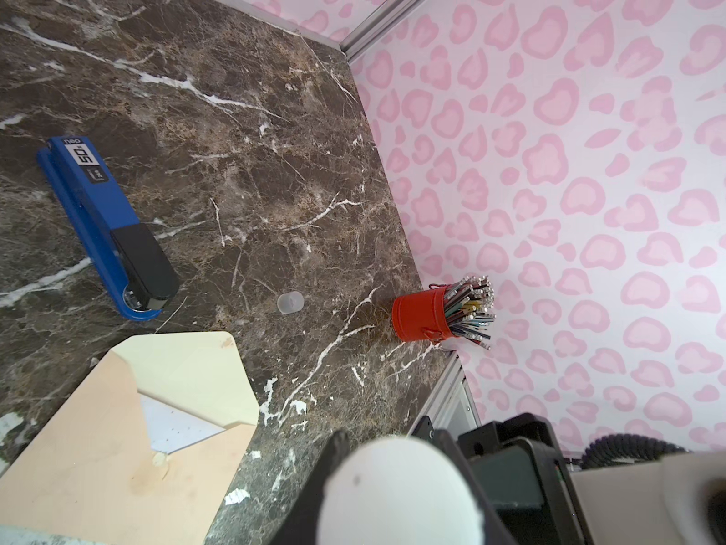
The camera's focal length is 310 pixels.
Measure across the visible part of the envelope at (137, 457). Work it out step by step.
Actual size: about 16.6 cm
Endpoints: (68, 397), (212, 521)
Size in pixels = sqrt((212 - 68)^2 + (521 - 397)^2) = 190 px
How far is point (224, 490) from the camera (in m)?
0.311
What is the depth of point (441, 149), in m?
0.681
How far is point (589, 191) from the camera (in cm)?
57.2
